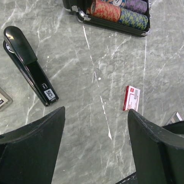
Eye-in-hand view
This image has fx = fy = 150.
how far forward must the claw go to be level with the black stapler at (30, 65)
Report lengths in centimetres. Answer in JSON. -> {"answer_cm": 11.6}
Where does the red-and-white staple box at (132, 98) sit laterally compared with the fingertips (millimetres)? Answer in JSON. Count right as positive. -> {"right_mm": 83}
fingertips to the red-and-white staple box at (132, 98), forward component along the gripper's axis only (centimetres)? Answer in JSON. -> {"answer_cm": 15.9}
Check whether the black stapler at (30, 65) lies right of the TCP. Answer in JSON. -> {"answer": false}
